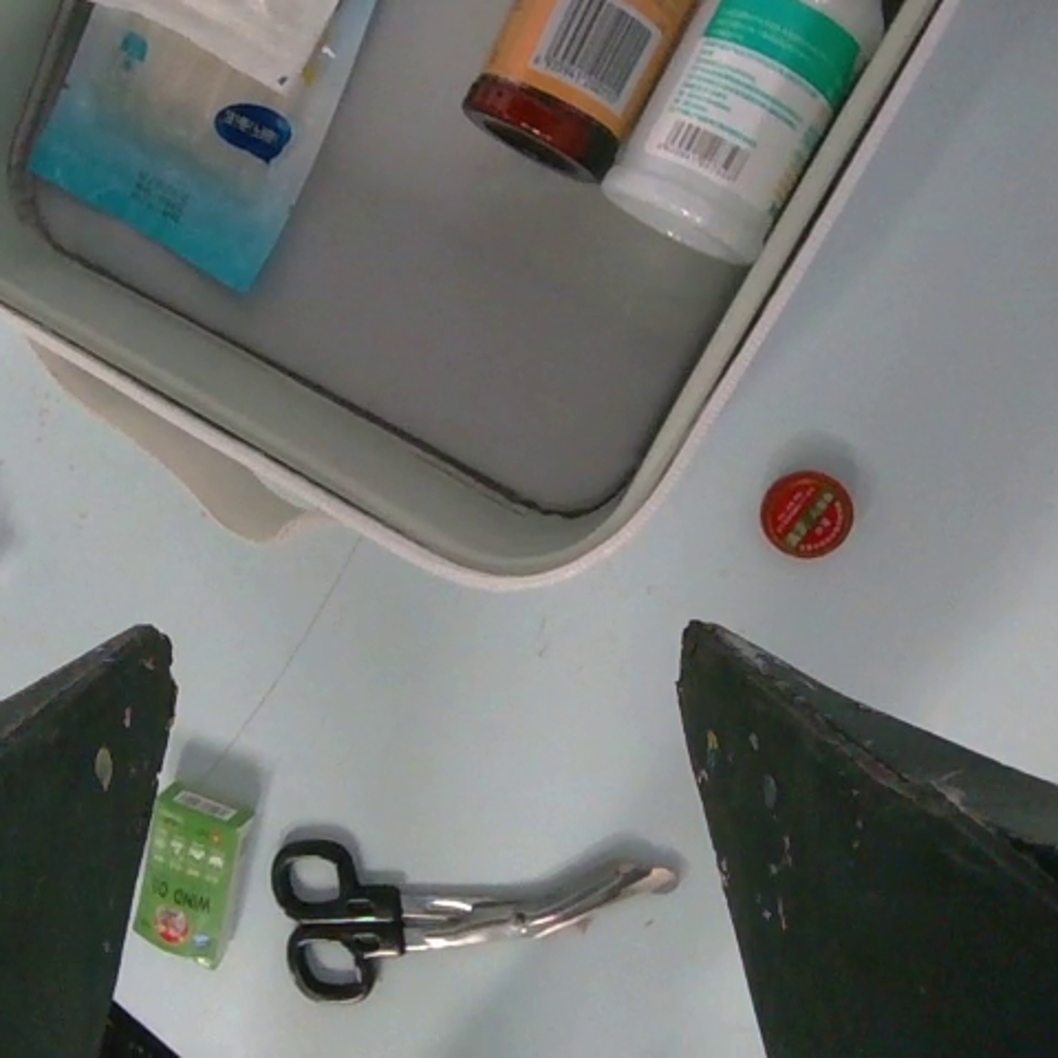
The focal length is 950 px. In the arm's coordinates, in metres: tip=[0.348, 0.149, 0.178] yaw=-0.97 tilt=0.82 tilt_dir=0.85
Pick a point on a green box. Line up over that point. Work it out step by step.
Green box: at (201, 827)
Going straight down, the gripper lands at: (511, 574)
Gap right in the picture ≈ -0.125 m
Gap up in the picture ≈ -0.106 m
Picture right, in the arm's axes = (cos(yaw), sin(yaw)) = (cos(-0.97), sin(-0.97)) = (0.565, -0.825)
Picture up, in the arm's axes = (-sin(yaw), cos(yaw)) = (0.825, 0.565)
Move = gap right × picture right + gap up × picture up = -0.125 × (0.565, -0.825) + (-0.106) × (0.825, 0.565) = (-0.158, 0.043) m
Goal = tip + move = (0.348, 0.149) + (-0.158, 0.043) = (0.190, 0.192) m
Distance to move = √((-0.158)² + 0.043²) = 0.164 m
Lined up already (within 0.02 m)? 0.164 ≥ 0.02, so no
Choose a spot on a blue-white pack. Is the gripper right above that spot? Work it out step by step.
Blue-white pack: at (175, 144)
Going straight down, the gripper lands at: (511, 574)
Gap right in the picture ≈ -0.123 m
Gap up in the picture ≈ 0.128 m
Picture right, in the arm's axes = (cos(yaw), sin(yaw)) = (cos(-0.97), sin(-0.97)) = (0.565, -0.825)
Picture up, in the arm's axes = (-sin(yaw), cos(yaw)) = (0.825, 0.565)
Move = gap right × picture right + gap up × picture up = -0.123 × (0.565, -0.825) + 0.128 × (0.825, 0.565) = (0.036, 0.174) m
Goal = tip + move = (0.348, 0.149) + (0.036, 0.174) = (0.384, 0.323) m
Distance to move = √(0.036² + 0.174²) = 0.178 m
Lined up (within 0.02 m)? 0.178 ≥ 0.02, so no
